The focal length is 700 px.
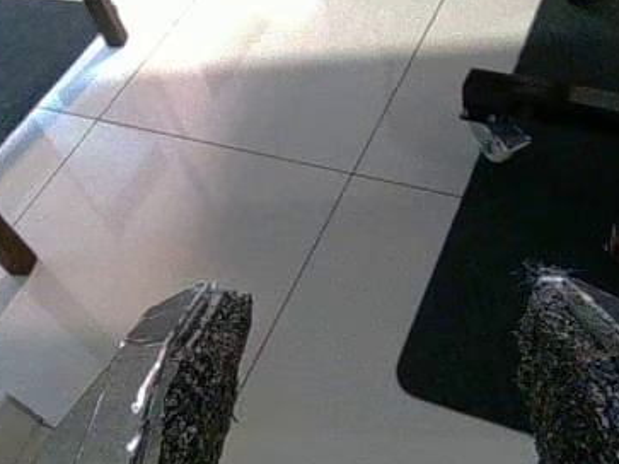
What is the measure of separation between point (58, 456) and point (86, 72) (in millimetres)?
1384

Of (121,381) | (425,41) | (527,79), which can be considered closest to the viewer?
(121,381)

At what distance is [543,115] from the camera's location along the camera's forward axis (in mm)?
931

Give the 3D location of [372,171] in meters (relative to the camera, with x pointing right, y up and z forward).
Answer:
(0.098, 0.095, 1.081)

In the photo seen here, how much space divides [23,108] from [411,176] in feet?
2.52

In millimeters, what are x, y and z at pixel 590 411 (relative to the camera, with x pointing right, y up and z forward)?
(33, -21, 81)

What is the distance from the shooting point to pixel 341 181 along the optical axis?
1.08 m

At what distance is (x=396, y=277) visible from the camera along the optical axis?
966 millimetres

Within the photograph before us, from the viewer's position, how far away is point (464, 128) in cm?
109.0

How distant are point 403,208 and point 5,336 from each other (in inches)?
24.48

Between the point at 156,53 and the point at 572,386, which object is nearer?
the point at 572,386

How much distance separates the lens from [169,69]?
1.31 meters

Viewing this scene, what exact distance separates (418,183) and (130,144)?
51.4 cm

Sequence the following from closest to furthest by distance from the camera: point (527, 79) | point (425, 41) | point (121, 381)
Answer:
point (121, 381)
point (527, 79)
point (425, 41)

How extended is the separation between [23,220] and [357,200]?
22.18 inches

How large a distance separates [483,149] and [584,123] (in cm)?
15.1

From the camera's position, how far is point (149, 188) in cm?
114.9

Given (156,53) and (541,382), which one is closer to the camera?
(541,382)

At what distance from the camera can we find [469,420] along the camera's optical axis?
83.3cm

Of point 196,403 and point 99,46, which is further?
point 99,46

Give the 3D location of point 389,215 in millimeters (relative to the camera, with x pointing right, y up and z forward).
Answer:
(118, 25, 1027)

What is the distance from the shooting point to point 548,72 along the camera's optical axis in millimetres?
1117

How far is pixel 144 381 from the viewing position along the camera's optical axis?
80 mm
